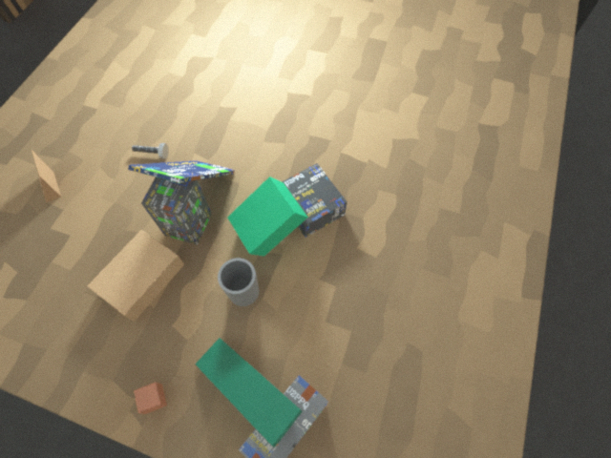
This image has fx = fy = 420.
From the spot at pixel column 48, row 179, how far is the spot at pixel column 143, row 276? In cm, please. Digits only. 26.1
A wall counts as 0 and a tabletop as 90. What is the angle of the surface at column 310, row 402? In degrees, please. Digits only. 90
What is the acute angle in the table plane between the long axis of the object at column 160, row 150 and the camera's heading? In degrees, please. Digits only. 83
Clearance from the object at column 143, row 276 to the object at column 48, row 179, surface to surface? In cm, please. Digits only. 18.8
